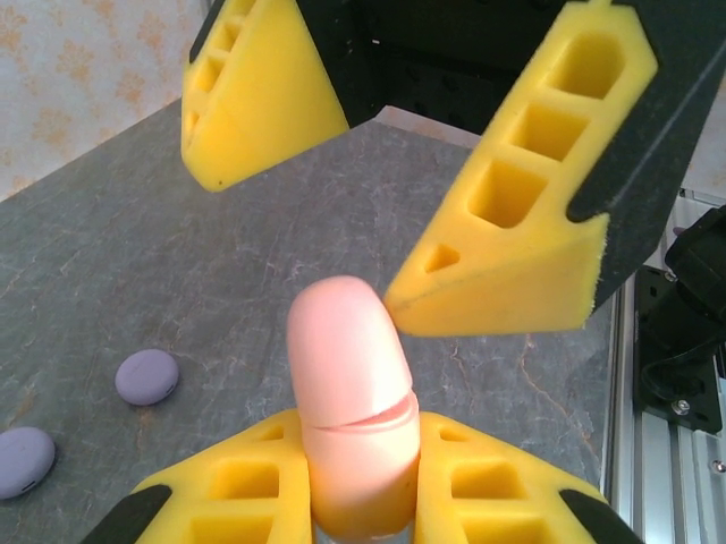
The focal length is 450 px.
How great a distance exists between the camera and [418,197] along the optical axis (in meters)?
0.597

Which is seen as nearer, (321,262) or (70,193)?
(321,262)

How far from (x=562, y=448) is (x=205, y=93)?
0.382 m

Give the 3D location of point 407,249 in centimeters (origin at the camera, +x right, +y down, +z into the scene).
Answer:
(5.9, -2.7, 52.6)

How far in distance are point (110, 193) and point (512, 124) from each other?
1.960ft

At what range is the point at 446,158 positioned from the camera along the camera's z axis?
0.670 m

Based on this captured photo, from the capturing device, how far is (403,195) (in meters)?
0.598

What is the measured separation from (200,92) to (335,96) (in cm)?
4.6

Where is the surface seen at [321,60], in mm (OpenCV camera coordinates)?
(-12, -68, 143)

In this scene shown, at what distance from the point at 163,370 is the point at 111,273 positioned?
0.515 feet

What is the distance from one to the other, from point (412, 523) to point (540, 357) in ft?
1.318

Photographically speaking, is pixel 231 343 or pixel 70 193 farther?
pixel 70 193

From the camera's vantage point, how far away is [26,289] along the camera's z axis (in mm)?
448

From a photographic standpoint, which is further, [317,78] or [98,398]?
[98,398]

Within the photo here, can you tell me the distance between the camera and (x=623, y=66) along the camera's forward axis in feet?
0.224

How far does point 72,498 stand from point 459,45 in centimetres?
38.2

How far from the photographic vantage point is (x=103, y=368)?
39.4 cm

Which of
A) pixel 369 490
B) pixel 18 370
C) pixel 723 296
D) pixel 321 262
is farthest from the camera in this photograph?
pixel 321 262

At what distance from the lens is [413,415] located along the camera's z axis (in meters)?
0.070

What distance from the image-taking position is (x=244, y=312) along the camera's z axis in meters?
0.447

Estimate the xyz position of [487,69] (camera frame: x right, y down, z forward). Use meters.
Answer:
(0.038, -0.060, 0.130)

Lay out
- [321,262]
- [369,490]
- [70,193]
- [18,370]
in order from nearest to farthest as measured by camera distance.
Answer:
1. [369,490]
2. [18,370]
3. [321,262]
4. [70,193]

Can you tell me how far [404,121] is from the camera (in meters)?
0.758
